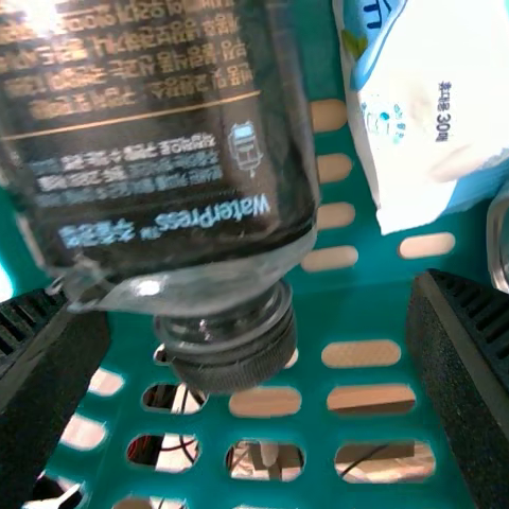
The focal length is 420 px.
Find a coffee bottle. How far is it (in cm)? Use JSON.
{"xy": [150, 148], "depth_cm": 6.9}
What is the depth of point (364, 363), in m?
0.14
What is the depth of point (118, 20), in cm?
6.2
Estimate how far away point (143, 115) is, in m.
0.07
